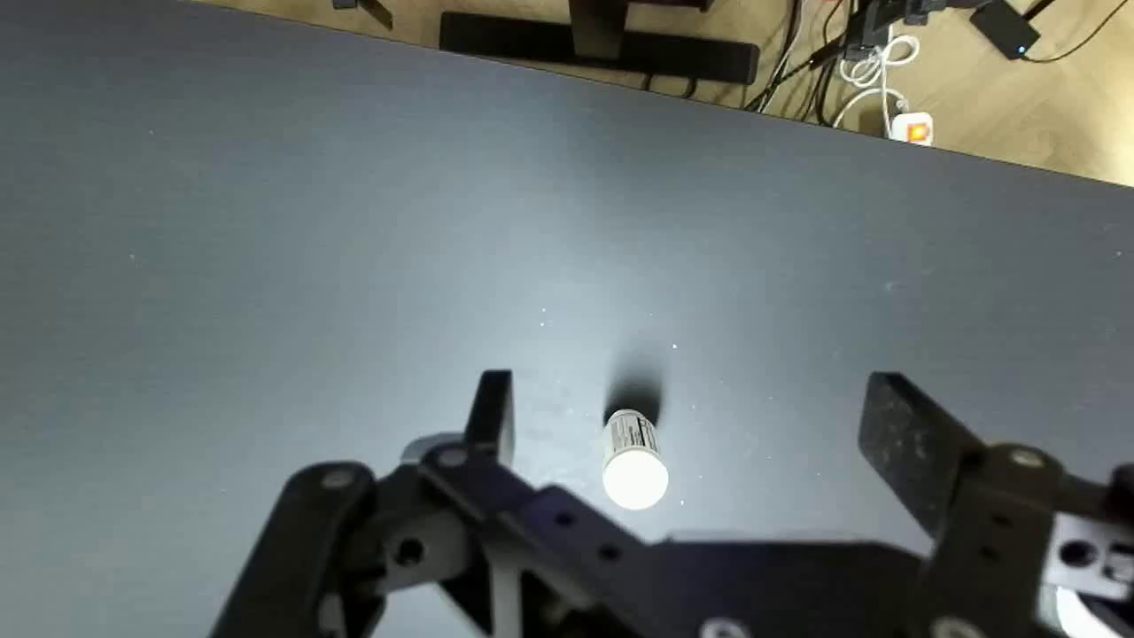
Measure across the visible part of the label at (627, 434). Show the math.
True size: about 4.2 cm
Opposite edges: (603, 438), (653, 431)
Apparent size = sqrt((653 - 603)^2 + (438 - 431)^2) = 50 px
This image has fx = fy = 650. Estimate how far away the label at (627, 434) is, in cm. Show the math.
Distance from the camera = focal length * true size / apparent size = 650 * 4.2 / 50 = 54.6 cm
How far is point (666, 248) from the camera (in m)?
0.566
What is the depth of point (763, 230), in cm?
56.1
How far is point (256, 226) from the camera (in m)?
0.572
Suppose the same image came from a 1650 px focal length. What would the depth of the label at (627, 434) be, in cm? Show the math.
Distance from the camera = focal length * true size / apparent size = 1650 * 4.2 / 50 = 138.6 cm
